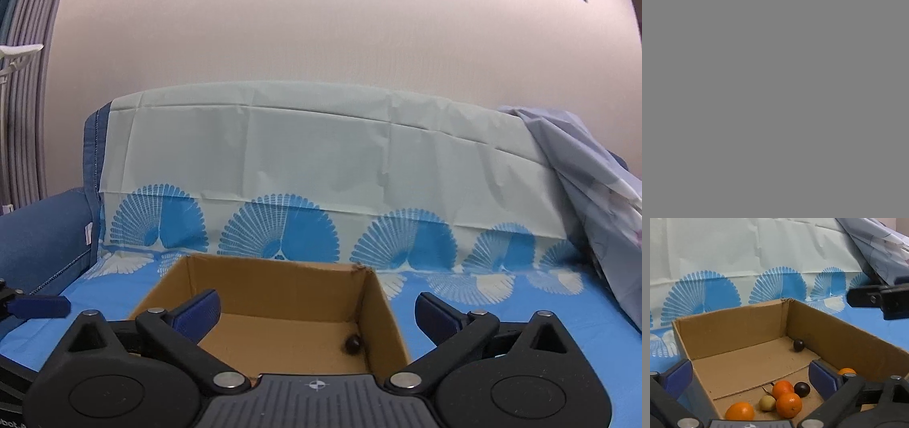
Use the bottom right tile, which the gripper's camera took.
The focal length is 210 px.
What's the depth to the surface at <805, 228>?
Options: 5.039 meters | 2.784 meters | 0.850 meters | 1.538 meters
0.850 meters

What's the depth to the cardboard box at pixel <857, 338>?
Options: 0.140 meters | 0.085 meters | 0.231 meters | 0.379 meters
0.379 meters

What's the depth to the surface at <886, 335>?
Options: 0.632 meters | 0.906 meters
0.632 meters

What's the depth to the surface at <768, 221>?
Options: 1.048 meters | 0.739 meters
0.739 meters

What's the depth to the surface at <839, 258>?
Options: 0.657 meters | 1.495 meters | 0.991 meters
0.991 meters

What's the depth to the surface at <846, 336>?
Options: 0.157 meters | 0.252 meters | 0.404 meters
0.404 meters

